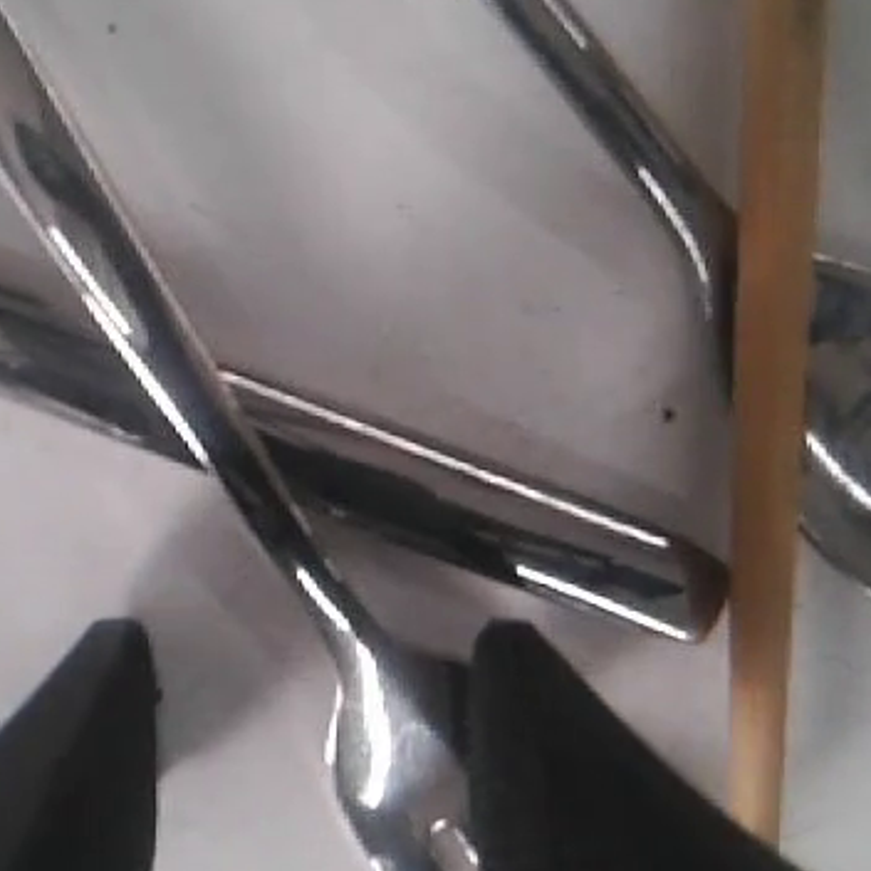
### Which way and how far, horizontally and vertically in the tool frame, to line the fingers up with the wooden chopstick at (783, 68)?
right 42 millimeters and up 60 millimeters

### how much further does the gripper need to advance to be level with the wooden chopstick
roughly 12 millimeters

